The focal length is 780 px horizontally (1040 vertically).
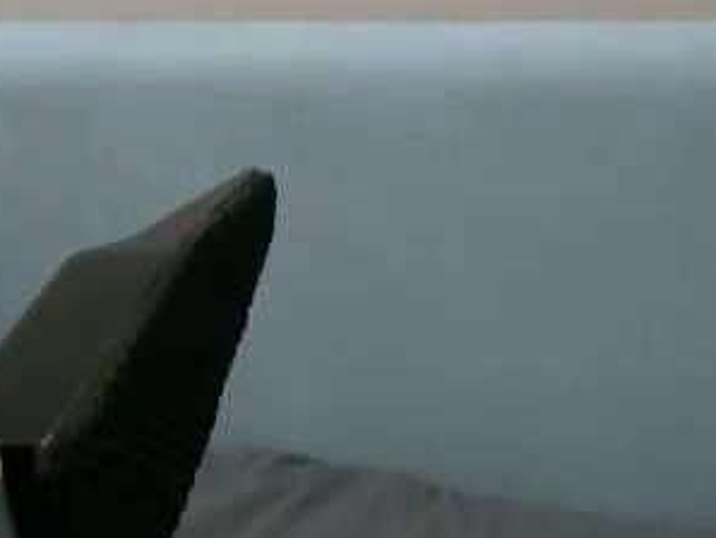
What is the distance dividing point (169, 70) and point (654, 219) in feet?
1.088

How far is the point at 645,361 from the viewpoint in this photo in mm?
441

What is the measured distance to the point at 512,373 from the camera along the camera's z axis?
483 millimetres

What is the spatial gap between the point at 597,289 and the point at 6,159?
441 mm

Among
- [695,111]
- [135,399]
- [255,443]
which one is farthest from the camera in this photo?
[255,443]

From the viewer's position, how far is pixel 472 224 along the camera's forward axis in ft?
1.550

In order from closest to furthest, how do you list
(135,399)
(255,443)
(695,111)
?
(135,399) → (695,111) → (255,443)

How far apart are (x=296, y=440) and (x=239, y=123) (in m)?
0.169

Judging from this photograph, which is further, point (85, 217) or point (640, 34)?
point (85, 217)

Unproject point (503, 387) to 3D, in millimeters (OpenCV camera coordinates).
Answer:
(93, 57, 488)

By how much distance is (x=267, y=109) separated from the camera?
1.717 feet

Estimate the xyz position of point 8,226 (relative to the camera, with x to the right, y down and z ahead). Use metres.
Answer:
(-0.255, -0.025, 0.644)

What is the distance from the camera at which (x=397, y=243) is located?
498mm

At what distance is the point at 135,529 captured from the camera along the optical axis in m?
0.095

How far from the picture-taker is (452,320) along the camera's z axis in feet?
1.616

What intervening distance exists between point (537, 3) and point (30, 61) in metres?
0.367

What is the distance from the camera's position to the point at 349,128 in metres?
0.498

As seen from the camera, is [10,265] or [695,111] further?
[10,265]

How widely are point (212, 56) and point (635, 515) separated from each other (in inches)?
14.01

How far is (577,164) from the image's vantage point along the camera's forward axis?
1.427 feet

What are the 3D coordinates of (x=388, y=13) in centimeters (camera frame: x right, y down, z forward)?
(2.4, -14.4, 58.4)

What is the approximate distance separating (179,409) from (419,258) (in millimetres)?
397

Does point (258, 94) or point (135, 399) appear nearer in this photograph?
point (135, 399)
